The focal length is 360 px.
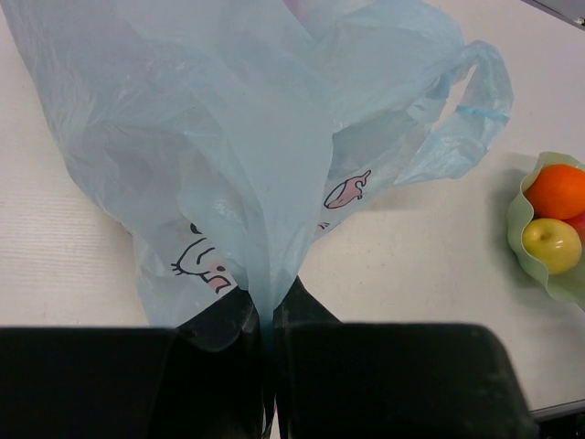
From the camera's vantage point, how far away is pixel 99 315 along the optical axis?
11.68 inches

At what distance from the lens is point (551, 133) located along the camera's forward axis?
0.622m

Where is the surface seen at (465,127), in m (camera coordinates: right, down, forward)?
(0.164, -0.090, 0.328)

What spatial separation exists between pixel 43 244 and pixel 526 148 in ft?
2.229

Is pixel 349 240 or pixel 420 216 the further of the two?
pixel 420 216

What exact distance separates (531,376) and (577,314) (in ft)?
0.498

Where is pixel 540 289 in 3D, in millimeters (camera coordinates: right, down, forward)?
(376, 96, 527)

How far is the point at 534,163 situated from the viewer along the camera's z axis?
58.2cm

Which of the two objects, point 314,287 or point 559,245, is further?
point 559,245

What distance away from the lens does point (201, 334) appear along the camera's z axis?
0.073 meters

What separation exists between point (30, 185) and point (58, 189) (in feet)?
0.066

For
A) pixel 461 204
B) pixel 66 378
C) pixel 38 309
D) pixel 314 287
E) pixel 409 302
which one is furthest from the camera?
pixel 461 204

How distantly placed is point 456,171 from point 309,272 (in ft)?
0.582

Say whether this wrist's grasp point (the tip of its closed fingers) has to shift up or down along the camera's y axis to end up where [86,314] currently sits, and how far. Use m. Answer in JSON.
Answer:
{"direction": "down", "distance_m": 0.057}

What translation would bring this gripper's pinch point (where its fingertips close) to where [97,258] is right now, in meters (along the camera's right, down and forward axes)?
(-0.159, 0.012, 0.155)

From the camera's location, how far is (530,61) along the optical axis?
0.640 m

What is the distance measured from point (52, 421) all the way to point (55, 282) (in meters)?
0.313

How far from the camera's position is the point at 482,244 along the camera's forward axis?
0.496 m

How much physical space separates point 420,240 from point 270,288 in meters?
0.389

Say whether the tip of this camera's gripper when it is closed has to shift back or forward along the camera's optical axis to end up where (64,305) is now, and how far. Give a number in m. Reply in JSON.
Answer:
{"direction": "forward", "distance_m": 0.139}

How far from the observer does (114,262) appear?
0.309 m

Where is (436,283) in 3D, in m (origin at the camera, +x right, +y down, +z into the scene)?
(0.186, 0.074, 0.448)

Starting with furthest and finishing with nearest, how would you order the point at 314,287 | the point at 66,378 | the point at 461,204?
the point at 461,204, the point at 314,287, the point at 66,378

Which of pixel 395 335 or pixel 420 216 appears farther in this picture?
pixel 420 216

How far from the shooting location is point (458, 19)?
57.9cm

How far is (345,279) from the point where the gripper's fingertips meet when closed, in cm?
26.1

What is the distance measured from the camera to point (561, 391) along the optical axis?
19.67 inches
